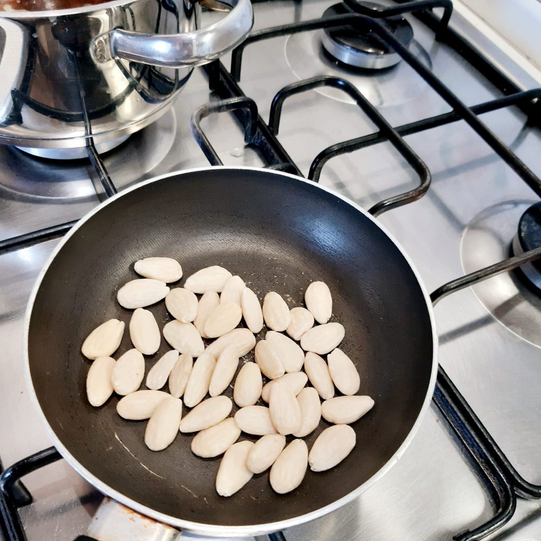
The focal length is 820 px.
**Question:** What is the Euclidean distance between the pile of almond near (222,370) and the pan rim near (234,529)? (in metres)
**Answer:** 0.090

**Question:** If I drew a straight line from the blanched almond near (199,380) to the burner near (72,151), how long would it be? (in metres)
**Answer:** 0.153

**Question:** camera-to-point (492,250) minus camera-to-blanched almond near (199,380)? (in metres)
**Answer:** 0.070

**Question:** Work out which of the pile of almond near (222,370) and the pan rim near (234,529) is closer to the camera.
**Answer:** pan rim

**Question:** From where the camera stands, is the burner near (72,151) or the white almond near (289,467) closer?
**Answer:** white almond

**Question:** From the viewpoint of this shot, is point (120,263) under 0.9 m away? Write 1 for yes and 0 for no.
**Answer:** 1

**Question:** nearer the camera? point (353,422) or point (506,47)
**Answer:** point (353,422)

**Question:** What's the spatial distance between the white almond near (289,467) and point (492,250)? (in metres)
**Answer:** 0.185

